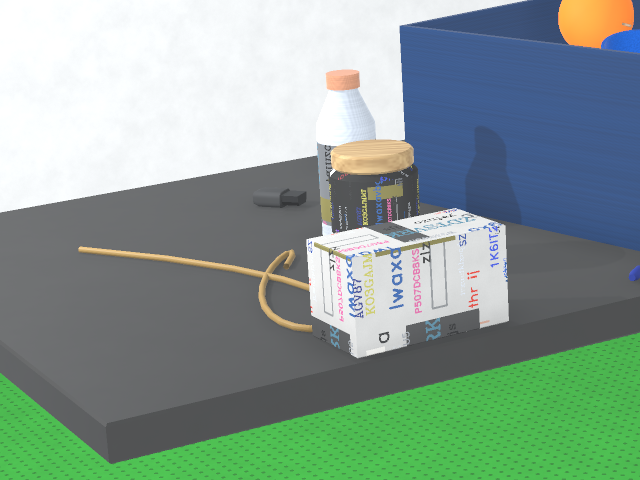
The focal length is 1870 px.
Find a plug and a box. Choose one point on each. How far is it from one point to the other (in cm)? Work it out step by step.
Plug: pixel (278, 197), depth: about 180.8 cm
Box: pixel (407, 281), depth: about 138.0 cm
Gap across the image: about 12.7 cm
Depth gap = 180.8 - 138.0 = 42.8 cm
Straight-line distance = sqrt(gap across the image^2 + depth gap^2) = sqrt(12.7^2 + 42.8^2) = 44.6 cm
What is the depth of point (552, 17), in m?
1.894
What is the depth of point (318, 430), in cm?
324.8
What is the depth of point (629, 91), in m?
1.566
